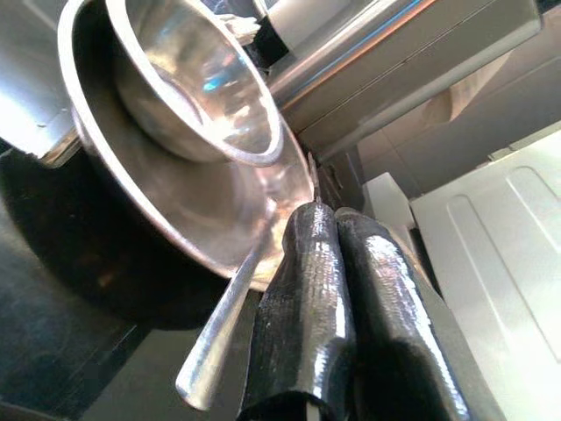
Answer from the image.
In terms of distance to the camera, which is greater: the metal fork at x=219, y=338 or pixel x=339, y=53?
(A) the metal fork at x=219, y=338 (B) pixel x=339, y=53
(B) pixel x=339, y=53
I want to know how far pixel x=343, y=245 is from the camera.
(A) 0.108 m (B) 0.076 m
(B) 0.076 m
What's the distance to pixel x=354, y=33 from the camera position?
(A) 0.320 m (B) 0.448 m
(A) 0.320 m
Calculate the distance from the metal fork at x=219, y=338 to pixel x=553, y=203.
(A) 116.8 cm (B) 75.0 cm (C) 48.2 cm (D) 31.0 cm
(C) 48.2 cm
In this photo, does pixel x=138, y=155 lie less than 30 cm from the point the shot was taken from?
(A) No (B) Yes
(B) Yes
